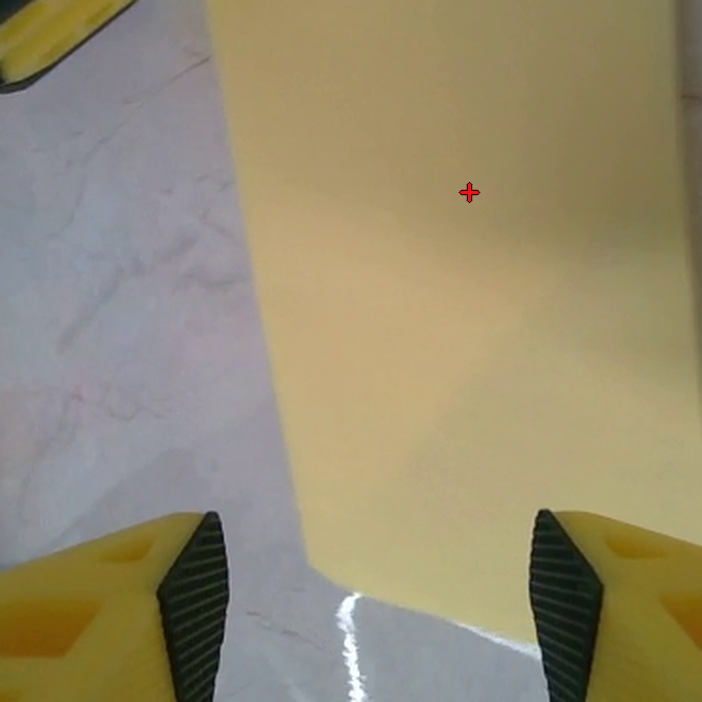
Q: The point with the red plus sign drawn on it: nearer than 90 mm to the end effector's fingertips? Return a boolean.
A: True
